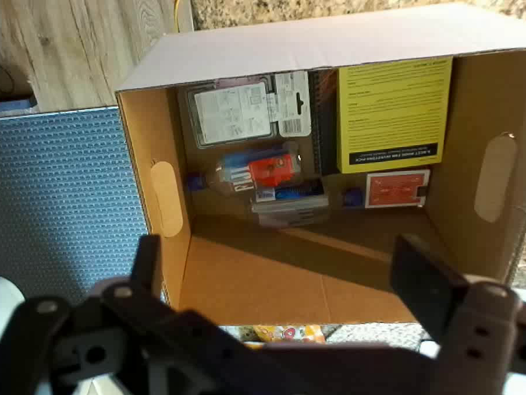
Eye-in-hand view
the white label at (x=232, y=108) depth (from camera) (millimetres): 584
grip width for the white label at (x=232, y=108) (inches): 4
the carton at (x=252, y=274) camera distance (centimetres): 59
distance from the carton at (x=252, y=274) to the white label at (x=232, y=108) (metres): 0.23
